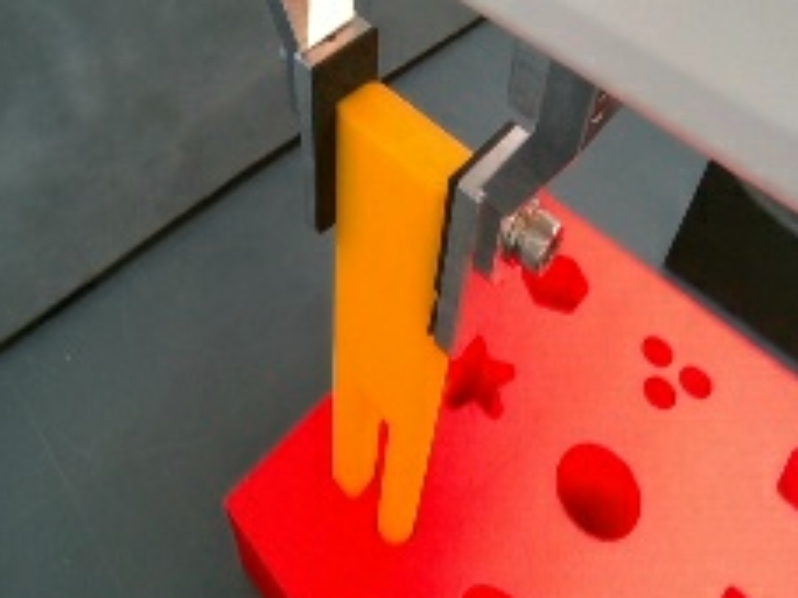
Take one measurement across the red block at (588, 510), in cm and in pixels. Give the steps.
Physical size: about 23.8 cm
Endpoints: (232, 510), (796, 510)
Size in pixels = 796 - 232 = 564 px
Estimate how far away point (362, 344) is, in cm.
17.8
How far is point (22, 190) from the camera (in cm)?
33.2
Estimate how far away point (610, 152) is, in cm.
43.3
